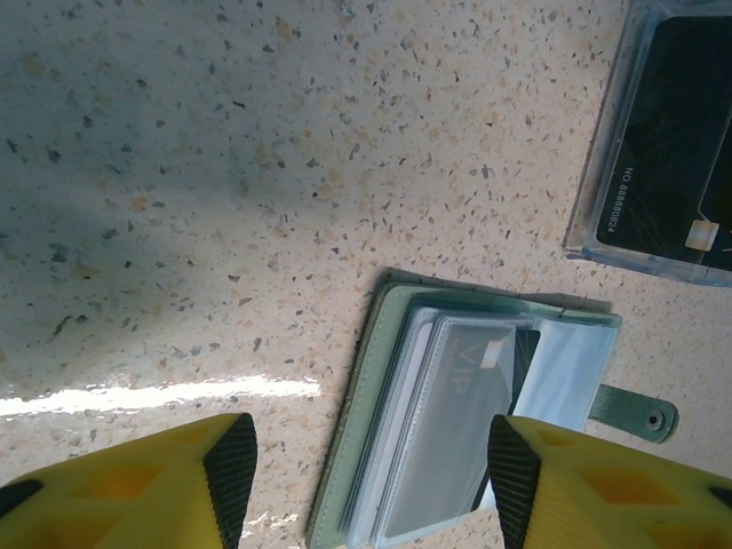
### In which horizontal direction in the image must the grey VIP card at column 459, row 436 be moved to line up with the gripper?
Left.

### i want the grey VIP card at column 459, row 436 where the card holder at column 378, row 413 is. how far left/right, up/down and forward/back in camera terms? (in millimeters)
Left: 32 mm, then up: 14 mm, then back: 16 mm.

